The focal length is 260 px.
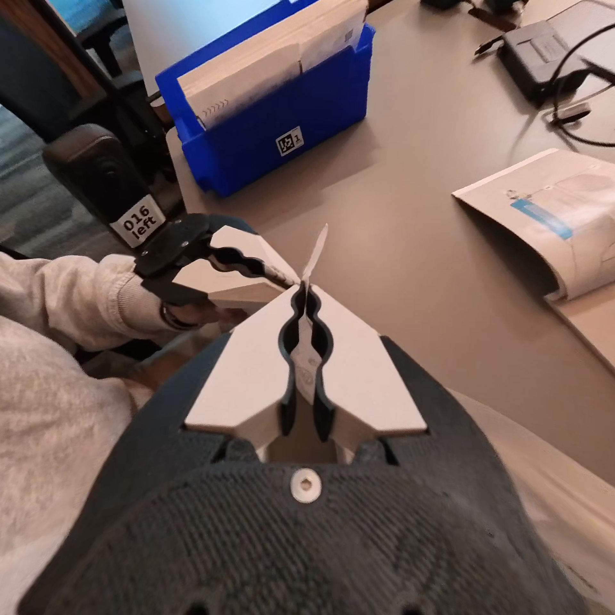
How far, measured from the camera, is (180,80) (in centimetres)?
30.4

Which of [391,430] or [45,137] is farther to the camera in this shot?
[45,137]

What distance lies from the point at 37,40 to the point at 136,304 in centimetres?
169.4

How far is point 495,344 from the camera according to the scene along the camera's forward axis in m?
0.252

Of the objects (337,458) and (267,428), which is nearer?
(267,428)

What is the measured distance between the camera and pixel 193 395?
0.235ft

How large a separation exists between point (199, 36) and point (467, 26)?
1.898 feet

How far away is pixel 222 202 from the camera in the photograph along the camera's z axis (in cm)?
42.2

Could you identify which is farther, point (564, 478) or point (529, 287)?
point (529, 287)

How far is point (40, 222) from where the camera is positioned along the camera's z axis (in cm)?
184.9

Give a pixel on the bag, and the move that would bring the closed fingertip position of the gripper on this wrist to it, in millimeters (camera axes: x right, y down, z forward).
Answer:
(304, 362), offset (-3, 76, 134)

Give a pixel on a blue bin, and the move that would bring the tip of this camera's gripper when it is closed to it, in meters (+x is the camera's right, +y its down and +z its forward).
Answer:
(266, 140), offset (-0.059, -0.225, 0.217)

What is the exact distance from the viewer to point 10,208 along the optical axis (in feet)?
6.659

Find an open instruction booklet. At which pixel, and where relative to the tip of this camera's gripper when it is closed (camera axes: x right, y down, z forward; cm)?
(549, 233), offset (22.8, -5.6, 9.1)

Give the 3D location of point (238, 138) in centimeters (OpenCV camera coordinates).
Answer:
(-9.4, -22.9, 35.0)

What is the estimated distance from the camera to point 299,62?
1.012 feet

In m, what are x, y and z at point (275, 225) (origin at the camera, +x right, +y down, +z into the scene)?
(-0.047, -0.120, 0.377)

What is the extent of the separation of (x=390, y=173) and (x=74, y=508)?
1.573 feet

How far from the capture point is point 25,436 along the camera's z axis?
195 millimetres

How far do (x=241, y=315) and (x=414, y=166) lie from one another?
312 millimetres
